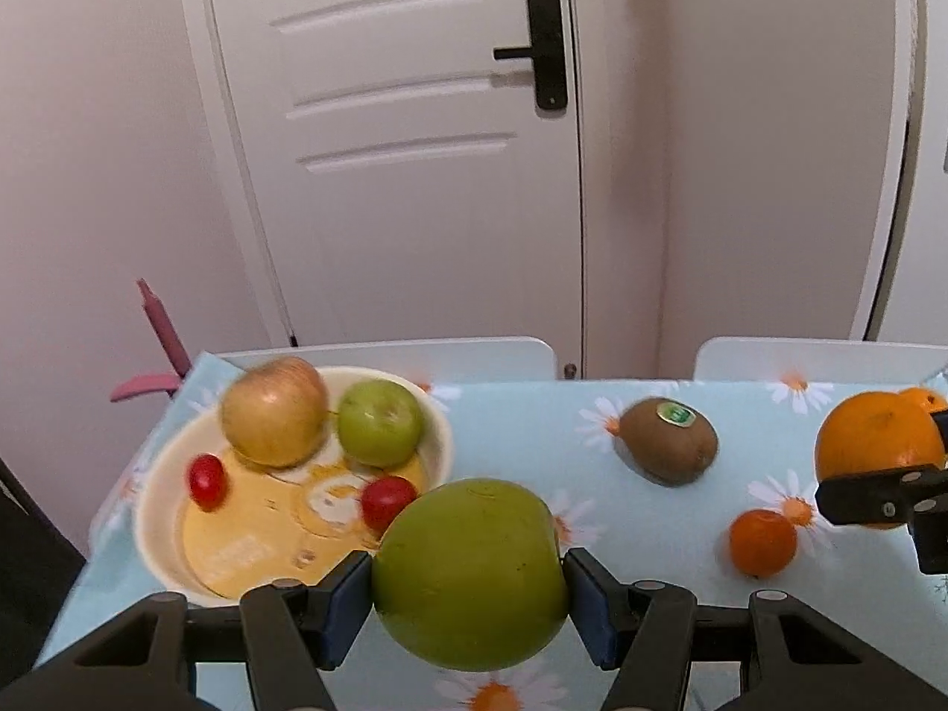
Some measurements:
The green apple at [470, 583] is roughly 47 mm across.
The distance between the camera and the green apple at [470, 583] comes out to 124 mm.
